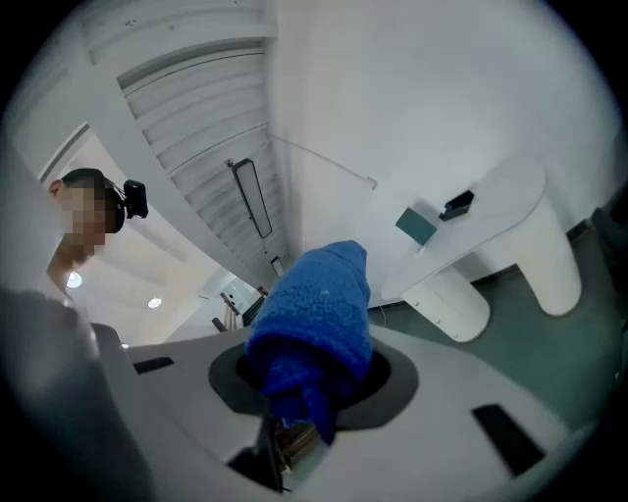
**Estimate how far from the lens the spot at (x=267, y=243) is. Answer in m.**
Around 2.93 m.

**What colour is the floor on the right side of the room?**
The floor there is a dull green.

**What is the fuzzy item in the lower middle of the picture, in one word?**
Towel

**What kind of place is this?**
A white-walled indoor room

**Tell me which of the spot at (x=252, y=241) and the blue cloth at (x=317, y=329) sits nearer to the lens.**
The blue cloth at (x=317, y=329).

